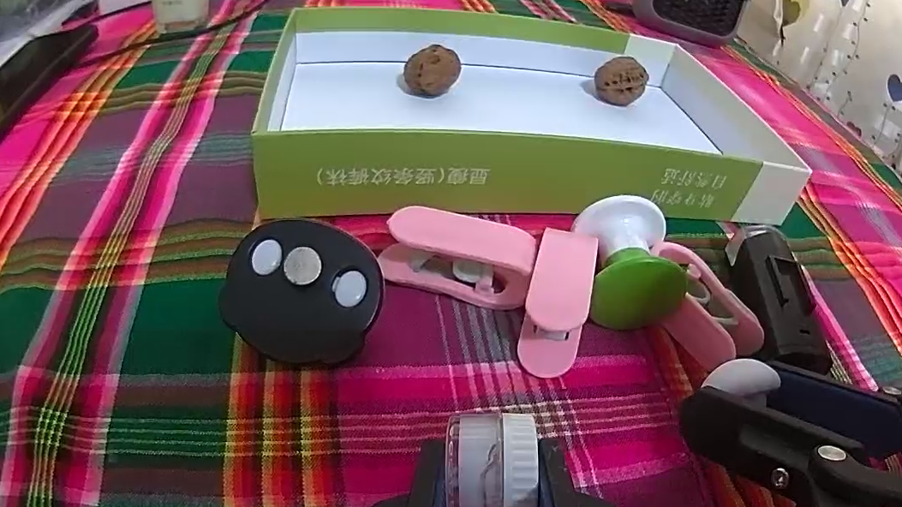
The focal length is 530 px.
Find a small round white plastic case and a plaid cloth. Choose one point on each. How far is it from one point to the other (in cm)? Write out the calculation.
Small round white plastic case: pixel (492, 482), depth: about 10.5 cm
Plaid cloth: pixel (62, 382), depth: about 11.9 cm
Gap in the image plane: about 12.9 cm
Depth gap = 11.9 - 10.5 = 1.4 cm
Total distance = sqrt(gap in the image plane^2 + depth gap^2) = sqrt(12.9^2 + 1.4^2) = 13.0 cm
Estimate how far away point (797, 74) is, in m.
0.666
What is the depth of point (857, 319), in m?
0.201
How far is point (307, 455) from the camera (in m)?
0.124
